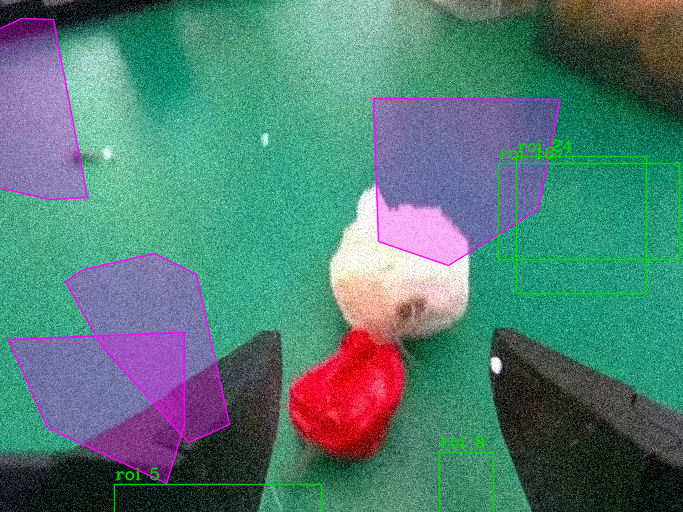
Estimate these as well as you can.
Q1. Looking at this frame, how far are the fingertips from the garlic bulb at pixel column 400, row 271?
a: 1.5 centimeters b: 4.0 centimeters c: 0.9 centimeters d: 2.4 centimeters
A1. b

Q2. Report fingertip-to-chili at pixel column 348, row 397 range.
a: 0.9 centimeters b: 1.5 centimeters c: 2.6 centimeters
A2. c

